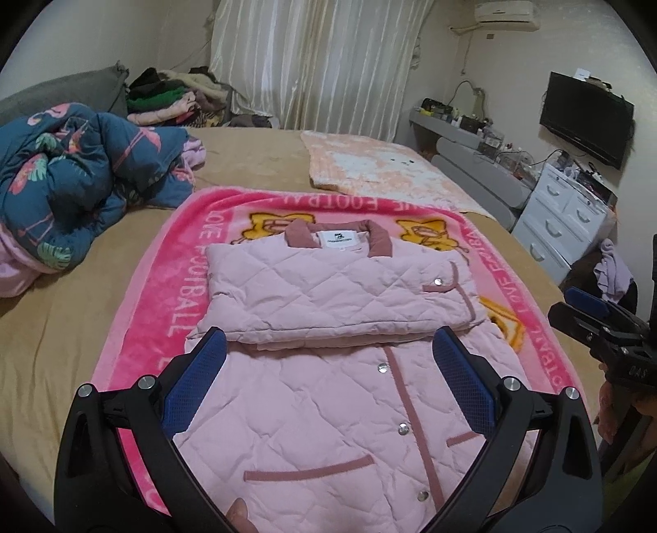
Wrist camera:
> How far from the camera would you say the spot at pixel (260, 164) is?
about 95.0 centimetres
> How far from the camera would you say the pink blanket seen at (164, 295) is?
about 40.1 centimetres
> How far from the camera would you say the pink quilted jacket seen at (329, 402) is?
about 28.0 centimetres
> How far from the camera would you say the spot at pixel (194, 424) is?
about 21.9 centimetres
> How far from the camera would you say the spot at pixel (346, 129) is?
about 256.0 centimetres
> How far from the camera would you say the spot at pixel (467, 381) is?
about 7.4 centimetres
